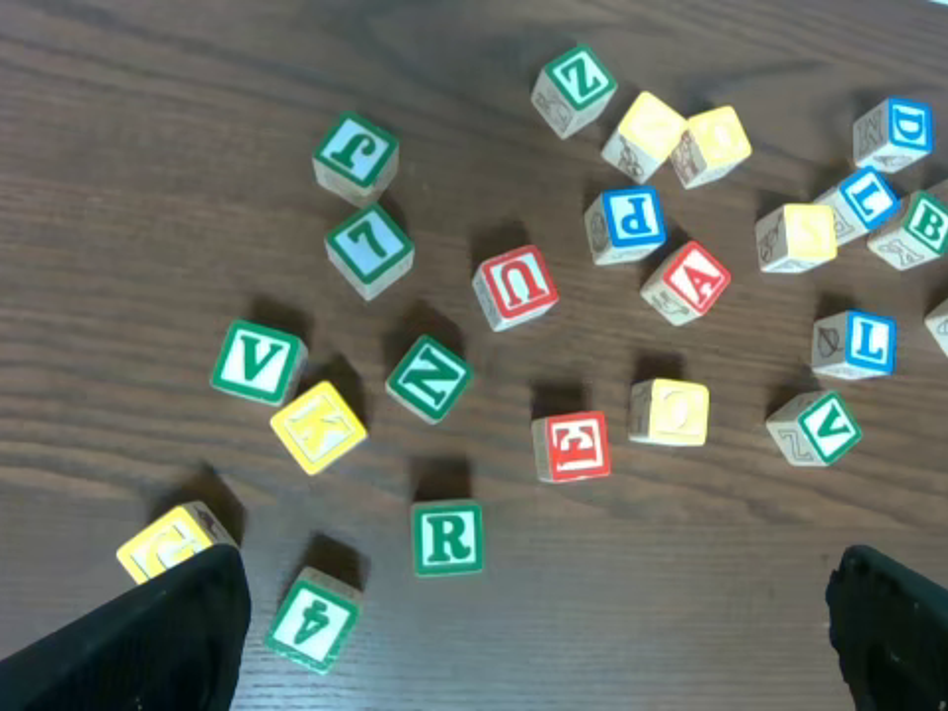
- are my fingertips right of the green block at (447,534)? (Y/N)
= Y.
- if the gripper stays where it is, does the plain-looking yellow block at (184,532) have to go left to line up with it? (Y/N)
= N.
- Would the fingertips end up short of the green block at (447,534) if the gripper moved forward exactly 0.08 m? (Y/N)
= Y.
